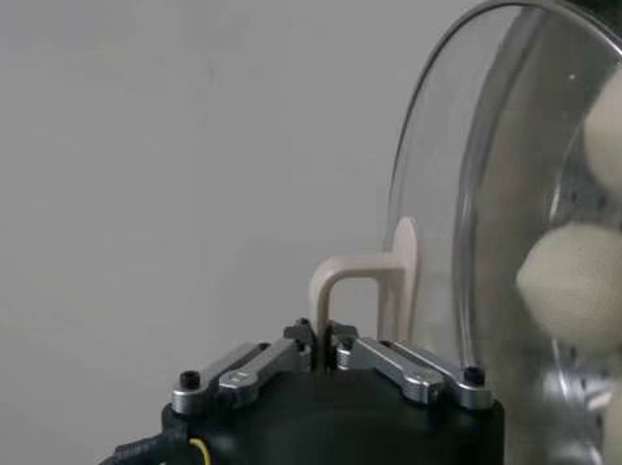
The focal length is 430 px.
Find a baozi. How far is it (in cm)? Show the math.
Location: (577, 285)
Edges: (579, 224), (579, 348)
Size in pixels = 348 - 224 = 124 px
Real size: about 7.5 cm
Depth = focal length * real size / size in pixels = 430 * 7.5 / 124 = 26.0 cm
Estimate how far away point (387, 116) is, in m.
0.496
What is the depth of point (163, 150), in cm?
51.3
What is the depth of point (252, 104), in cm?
50.1
